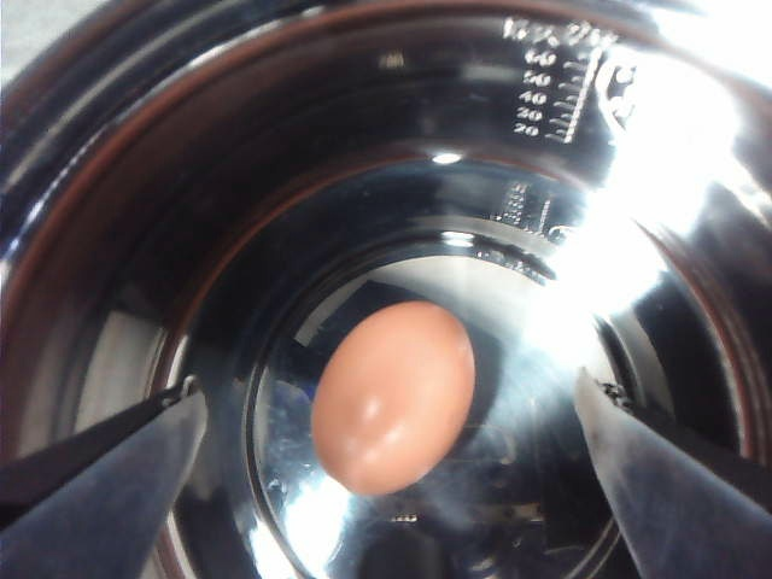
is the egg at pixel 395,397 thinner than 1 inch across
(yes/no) no
